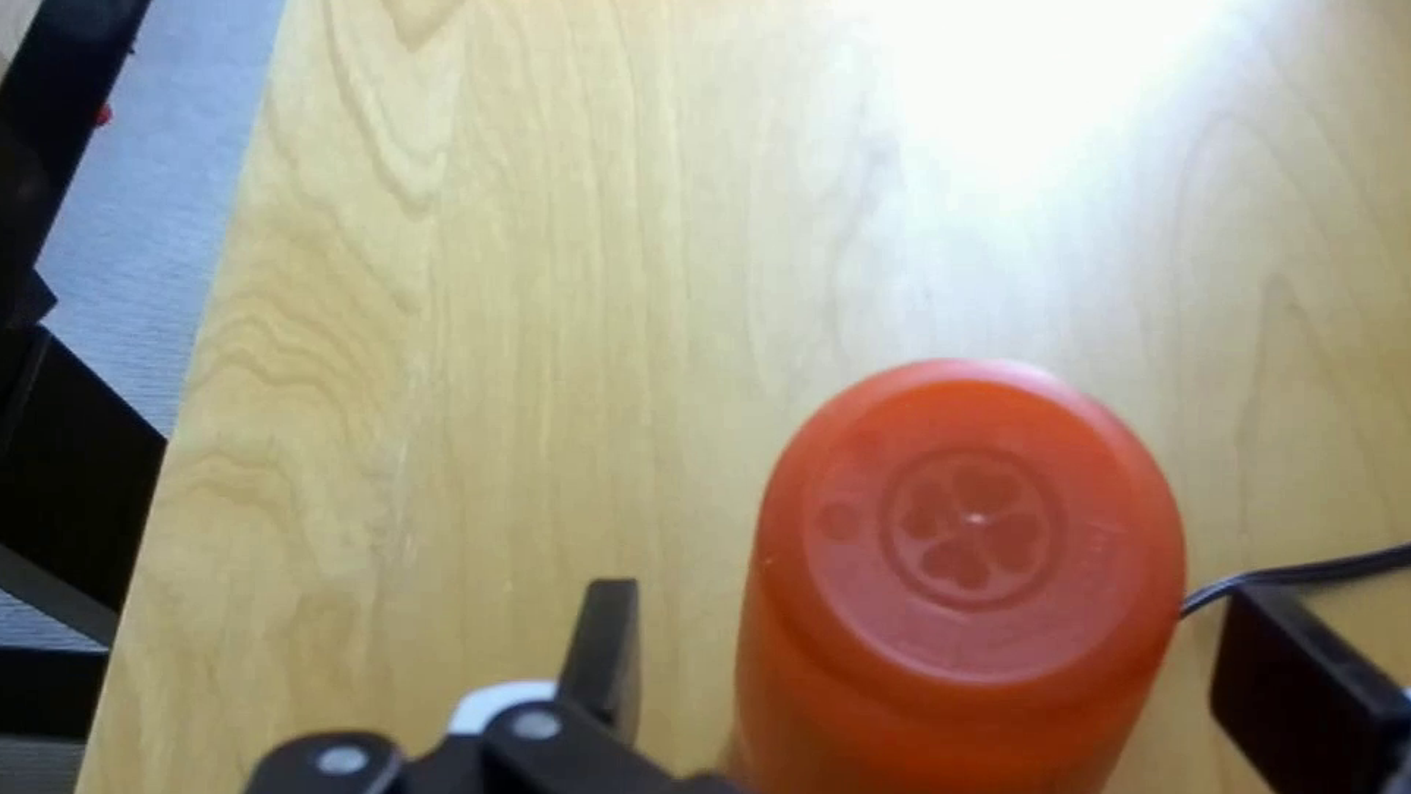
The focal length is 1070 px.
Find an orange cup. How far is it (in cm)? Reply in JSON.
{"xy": [969, 558], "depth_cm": 13.6}
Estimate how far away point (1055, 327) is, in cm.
28.8
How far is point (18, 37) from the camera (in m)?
0.45
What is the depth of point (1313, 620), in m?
0.14
